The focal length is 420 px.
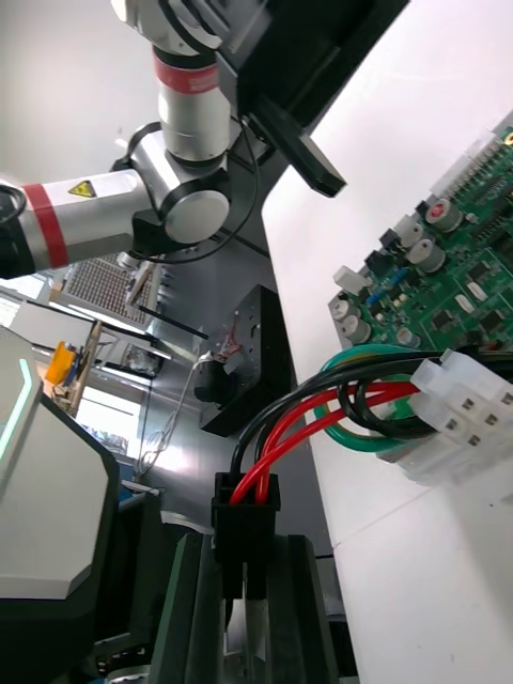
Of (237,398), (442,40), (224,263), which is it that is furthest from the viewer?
(224,263)

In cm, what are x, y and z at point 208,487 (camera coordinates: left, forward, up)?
(22.2, 223.4, -77.0)

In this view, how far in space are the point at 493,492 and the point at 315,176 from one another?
28.3 cm

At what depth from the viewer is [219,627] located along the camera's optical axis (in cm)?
7.5

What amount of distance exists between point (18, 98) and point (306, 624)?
17.105 ft

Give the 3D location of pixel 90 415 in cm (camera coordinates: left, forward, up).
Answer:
(144.9, 378.9, -65.1)

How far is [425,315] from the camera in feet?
0.882

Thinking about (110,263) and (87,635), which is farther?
(110,263)

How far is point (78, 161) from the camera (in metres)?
4.602

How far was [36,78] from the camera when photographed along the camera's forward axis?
3.943 meters

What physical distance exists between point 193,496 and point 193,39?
2.320 metres

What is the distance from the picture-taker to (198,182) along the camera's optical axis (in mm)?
454

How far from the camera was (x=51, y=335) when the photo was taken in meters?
3.845

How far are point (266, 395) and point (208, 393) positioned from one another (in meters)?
0.279

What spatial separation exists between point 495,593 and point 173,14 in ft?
1.582

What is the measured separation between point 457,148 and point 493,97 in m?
0.069

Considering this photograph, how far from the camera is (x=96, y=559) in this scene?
32.2 centimetres

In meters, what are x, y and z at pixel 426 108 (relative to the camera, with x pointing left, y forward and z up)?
(-0.274, 0.646, 0.365)

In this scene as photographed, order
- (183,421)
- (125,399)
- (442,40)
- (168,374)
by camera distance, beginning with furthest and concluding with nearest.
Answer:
(125,399) > (168,374) > (183,421) > (442,40)

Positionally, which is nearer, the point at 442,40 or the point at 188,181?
the point at 188,181

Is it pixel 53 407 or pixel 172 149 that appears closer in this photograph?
pixel 53 407

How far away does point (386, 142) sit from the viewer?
2.324ft

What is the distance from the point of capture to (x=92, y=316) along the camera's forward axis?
13.246 feet
